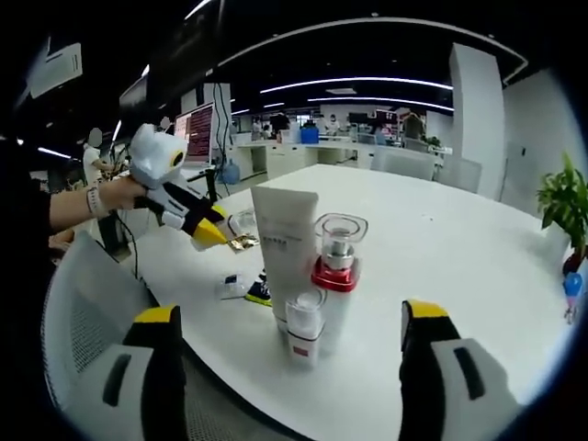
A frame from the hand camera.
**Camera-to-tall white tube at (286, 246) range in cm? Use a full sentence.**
The distance from the camera to the tall white tube at (286, 246) is 16.0cm.

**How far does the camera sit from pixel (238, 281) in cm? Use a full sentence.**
Relative to the camera, pixel (238, 281) sits at a depth of 31.1cm.

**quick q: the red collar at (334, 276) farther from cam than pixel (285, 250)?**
no

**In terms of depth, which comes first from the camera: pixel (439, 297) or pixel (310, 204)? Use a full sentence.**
Pixel (439, 297) and pixel (310, 204) differ in depth, and the closer of them is pixel (310, 204).

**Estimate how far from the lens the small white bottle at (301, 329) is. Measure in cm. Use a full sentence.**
In this image, the depth of the small white bottle at (301, 329) is roughly 13.2cm.

